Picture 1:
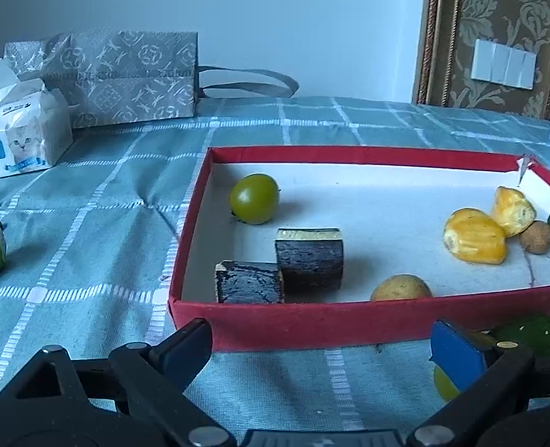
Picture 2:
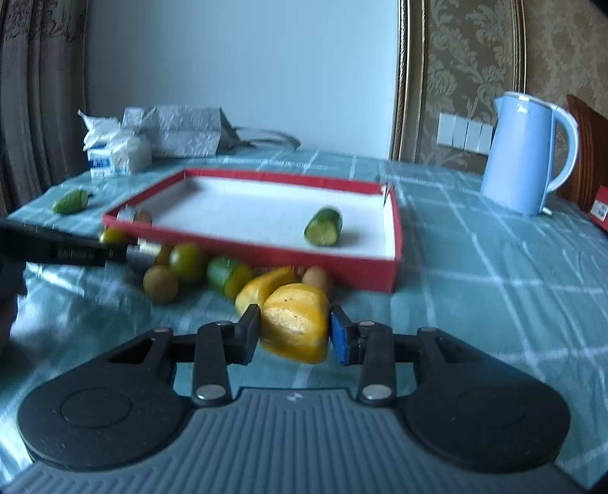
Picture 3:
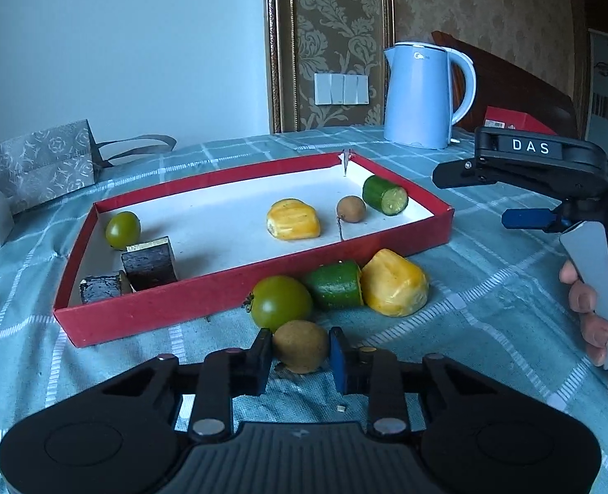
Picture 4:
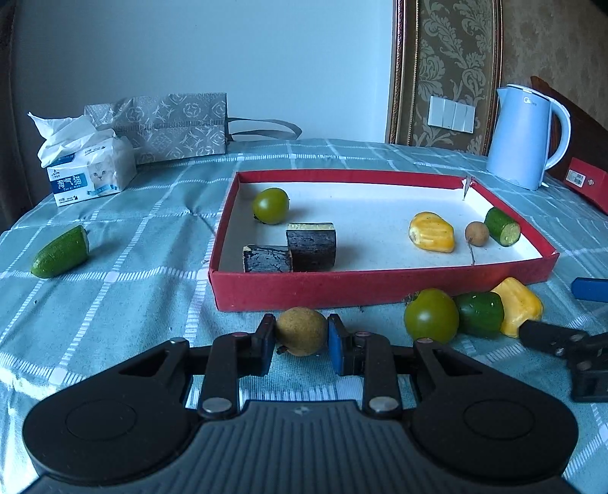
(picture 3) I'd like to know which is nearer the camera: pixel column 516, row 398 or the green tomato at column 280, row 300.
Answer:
pixel column 516, row 398
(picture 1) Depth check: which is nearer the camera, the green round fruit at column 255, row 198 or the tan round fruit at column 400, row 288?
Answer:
the tan round fruit
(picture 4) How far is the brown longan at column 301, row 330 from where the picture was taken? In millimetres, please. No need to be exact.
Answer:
135 millimetres
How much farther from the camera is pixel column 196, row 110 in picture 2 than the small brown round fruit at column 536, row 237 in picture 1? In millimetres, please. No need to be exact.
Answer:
342 millimetres
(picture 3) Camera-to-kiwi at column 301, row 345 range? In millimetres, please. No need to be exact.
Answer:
132 millimetres
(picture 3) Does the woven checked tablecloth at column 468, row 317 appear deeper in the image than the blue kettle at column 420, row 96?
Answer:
nope
